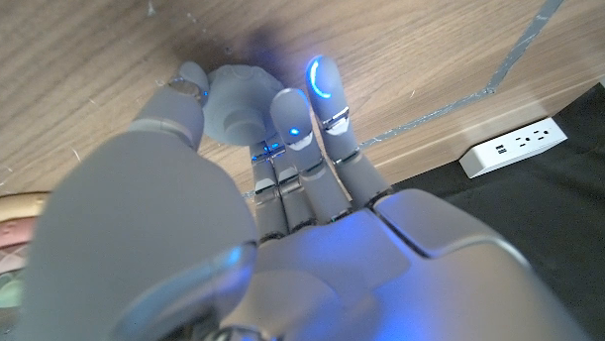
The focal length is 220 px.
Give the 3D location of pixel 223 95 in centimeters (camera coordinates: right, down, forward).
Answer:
(-4.4, -3.8, 12.4)

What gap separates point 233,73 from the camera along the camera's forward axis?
12.2cm

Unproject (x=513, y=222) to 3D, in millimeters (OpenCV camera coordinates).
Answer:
(402, 92, 428)

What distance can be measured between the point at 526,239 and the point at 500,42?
394 millimetres

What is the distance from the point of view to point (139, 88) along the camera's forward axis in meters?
0.13

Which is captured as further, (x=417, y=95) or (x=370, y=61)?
(x=417, y=95)

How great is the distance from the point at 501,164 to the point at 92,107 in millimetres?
575

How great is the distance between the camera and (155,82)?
0.425 feet

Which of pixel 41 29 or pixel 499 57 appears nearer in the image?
pixel 41 29

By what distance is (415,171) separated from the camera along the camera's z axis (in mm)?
472

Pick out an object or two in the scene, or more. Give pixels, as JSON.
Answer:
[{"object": "grey ring", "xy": [240, 104]}]

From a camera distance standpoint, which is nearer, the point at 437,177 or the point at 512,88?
the point at 512,88

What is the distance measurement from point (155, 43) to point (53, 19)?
0.117 ft

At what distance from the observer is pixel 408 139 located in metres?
0.31

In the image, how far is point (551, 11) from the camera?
0.587 feet

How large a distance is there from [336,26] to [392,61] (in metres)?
0.06

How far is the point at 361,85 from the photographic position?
0.612 feet

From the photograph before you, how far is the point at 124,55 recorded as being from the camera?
0.367ft
